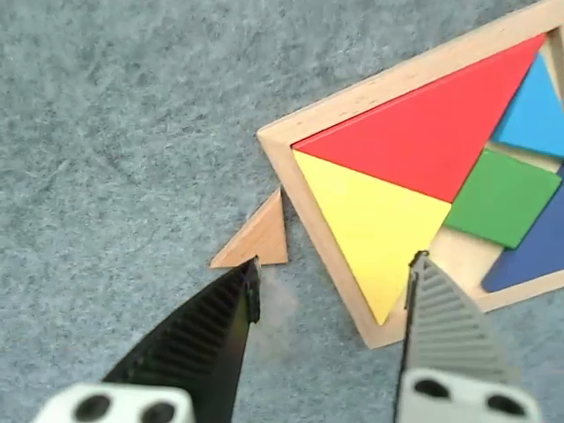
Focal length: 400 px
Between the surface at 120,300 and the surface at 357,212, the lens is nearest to the surface at 357,212.
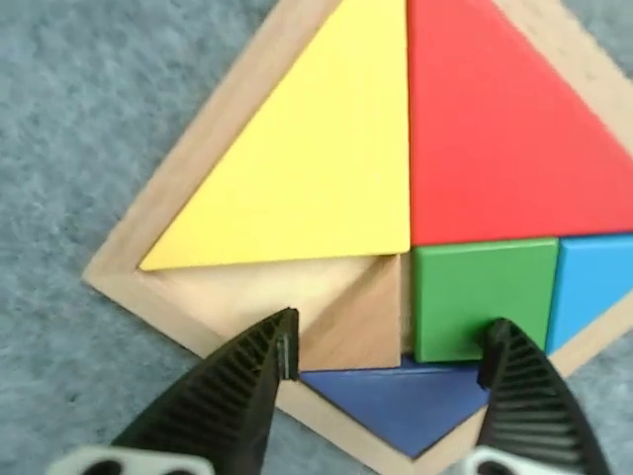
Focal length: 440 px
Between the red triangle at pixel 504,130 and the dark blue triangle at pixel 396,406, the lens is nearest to the red triangle.
